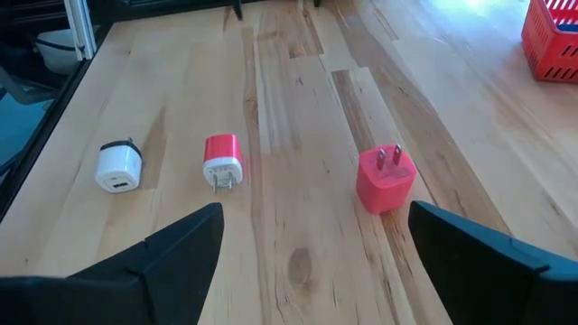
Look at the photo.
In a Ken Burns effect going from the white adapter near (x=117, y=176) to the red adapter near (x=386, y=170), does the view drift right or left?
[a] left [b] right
[b]
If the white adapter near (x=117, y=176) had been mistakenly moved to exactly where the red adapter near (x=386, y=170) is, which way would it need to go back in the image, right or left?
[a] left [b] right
[a]
